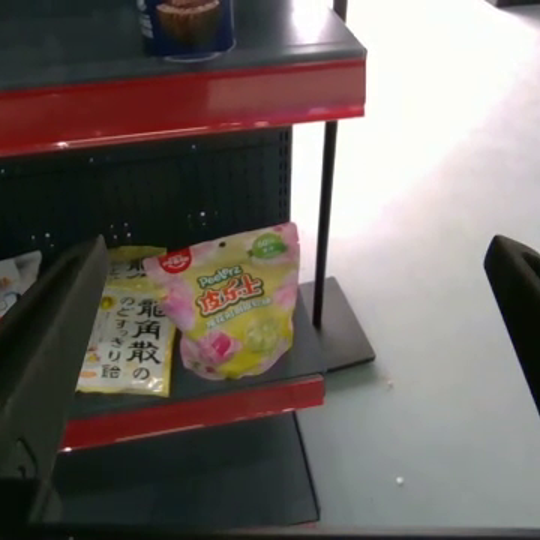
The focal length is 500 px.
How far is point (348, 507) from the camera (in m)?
1.131
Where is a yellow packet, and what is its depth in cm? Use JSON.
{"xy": [225, 279], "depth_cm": 57.7}
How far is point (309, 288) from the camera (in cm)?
155.3
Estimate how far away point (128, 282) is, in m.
0.745
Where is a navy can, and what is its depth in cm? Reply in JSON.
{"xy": [186, 24], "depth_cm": 32.4}
